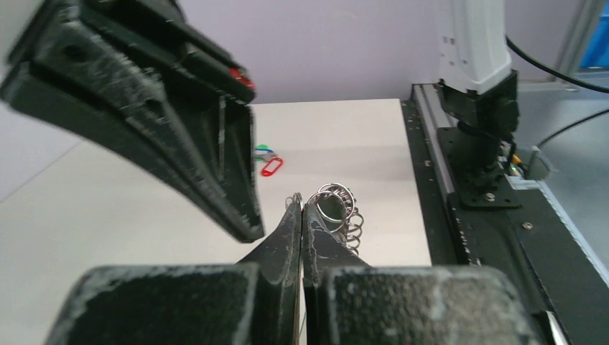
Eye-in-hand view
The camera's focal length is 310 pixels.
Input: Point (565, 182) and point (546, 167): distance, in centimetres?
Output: roughly 3.5 centimetres
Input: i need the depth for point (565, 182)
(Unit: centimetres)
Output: roughly 42.7 centimetres
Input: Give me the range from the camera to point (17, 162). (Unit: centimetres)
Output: roughly 54.9 centimetres
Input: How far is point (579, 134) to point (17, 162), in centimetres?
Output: roughly 97.4 centimetres
